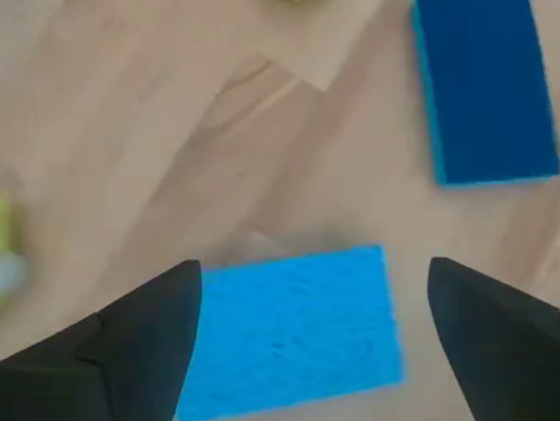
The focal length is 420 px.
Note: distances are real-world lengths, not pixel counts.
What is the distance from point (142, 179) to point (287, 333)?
99 mm

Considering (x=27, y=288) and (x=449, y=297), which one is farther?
(x=27, y=288)

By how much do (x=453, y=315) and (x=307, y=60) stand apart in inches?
6.41

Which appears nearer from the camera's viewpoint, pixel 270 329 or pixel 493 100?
pixel 270 329

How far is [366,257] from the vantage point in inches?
7.60

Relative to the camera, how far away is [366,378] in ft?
0.607

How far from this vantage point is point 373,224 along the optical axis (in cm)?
21.0

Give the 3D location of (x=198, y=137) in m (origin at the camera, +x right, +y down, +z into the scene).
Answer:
(-0.040, -0.036, 0.207)

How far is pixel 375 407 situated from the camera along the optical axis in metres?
0.199

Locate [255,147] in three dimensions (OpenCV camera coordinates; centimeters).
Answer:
(-1.2, -3.2, 20.9)

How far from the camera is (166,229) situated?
0.199 metres

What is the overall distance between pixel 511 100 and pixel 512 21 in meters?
0.044

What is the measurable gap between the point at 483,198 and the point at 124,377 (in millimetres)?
204

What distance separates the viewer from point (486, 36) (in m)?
0.218

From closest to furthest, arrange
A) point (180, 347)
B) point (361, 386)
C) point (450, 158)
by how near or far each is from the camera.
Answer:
point (180, 347)
point (361, 386)
point (450, 158)

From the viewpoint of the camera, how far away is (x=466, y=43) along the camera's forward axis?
0.712ft

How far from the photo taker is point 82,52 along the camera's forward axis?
206mm

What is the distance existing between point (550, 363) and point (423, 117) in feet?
0.571

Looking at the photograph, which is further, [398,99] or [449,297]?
[398,99]

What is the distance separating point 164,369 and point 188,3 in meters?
0.195

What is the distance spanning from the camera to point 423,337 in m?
0.206

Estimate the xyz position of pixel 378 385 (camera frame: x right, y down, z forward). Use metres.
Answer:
(0.043, 0.077, 0.185)

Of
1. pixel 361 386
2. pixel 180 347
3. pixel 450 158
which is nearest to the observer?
pixel 180 347
